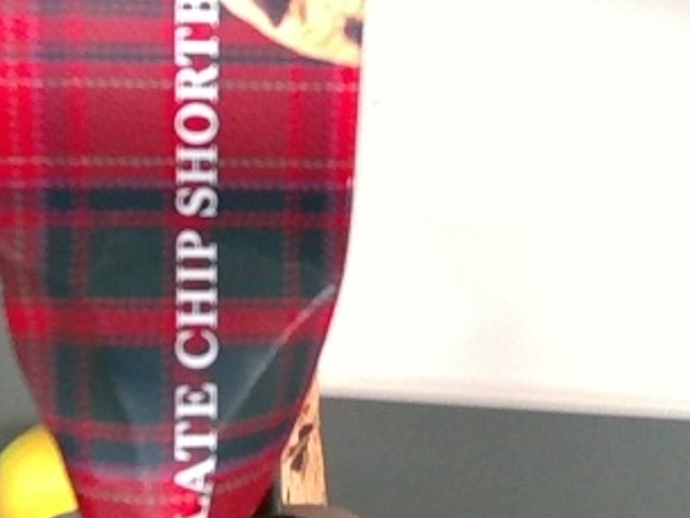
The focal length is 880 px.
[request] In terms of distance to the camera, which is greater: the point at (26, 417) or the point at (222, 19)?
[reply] point at (26, 417)
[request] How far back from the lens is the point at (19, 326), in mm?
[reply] 88
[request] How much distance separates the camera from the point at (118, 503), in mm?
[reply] 94
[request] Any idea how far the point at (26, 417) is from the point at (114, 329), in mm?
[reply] 369
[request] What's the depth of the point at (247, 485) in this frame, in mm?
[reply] 97
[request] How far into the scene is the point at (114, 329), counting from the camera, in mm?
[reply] 89
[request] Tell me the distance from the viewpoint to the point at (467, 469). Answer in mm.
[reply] 480
